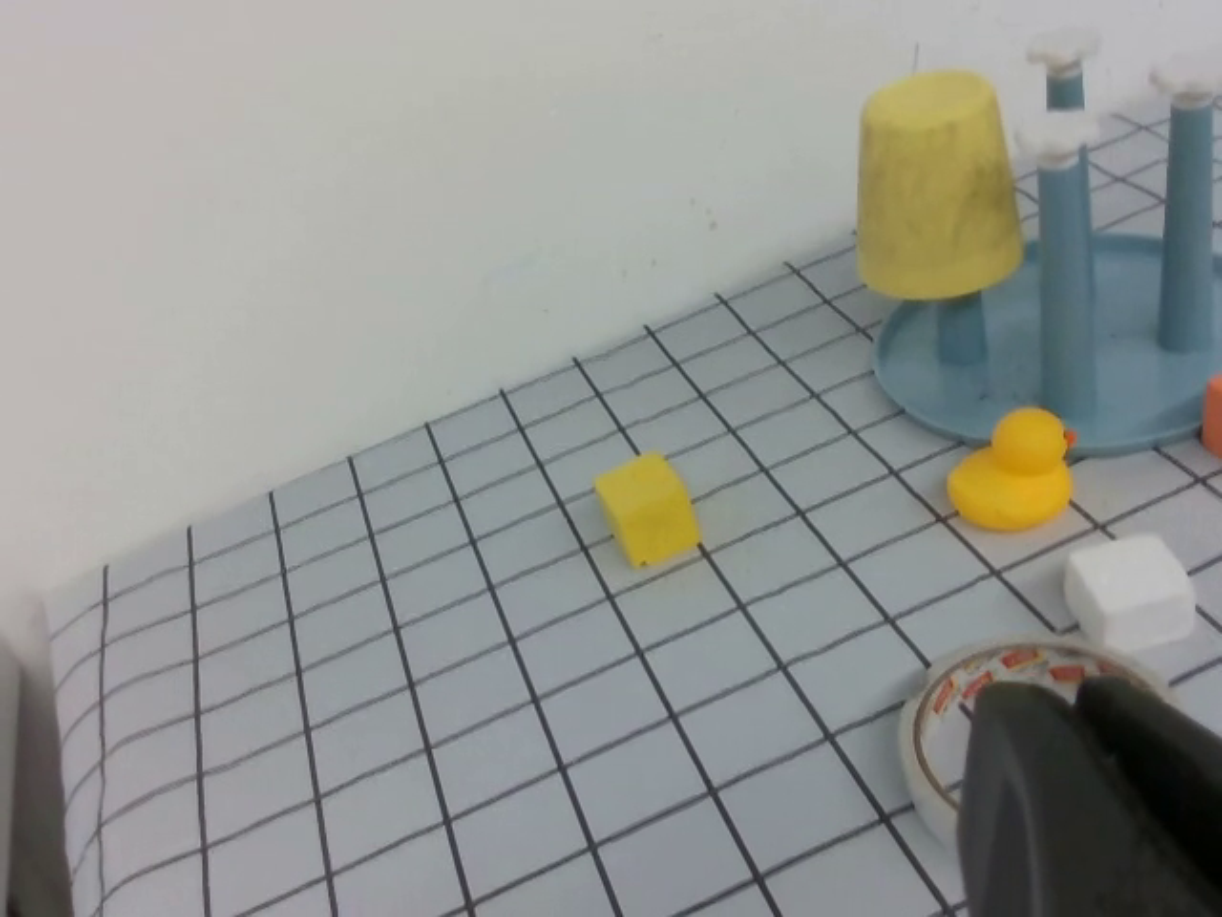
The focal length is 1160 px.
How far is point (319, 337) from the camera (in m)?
0.649
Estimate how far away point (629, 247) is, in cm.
69.6
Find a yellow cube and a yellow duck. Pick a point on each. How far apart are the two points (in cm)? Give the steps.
Yellow cube: at (642, 495), depth: about 52.5 cm
Yellow duck: at (1012, 486), depth: about 48.7 cm
Gap across the image: about 15.4 cm
Depth gap = 52.5 - 48.7 = 3.8 cm
Total distance = sqrt(gap across the image^2 + depth gap^2) = sqrt(15.4^2 + 3.8^2) = 15.9 cm
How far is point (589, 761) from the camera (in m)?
0.457
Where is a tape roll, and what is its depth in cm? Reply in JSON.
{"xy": [936, 721], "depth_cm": 42.5}
